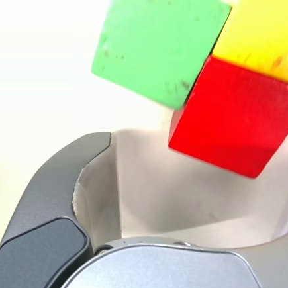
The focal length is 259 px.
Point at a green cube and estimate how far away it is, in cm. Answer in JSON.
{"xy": [159, 47], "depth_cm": 9.7}
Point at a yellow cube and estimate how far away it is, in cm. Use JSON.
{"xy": [280, 36], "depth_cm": 8.5}
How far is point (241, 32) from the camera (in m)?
0.087
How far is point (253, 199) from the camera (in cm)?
15.7
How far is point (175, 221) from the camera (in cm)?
18.1
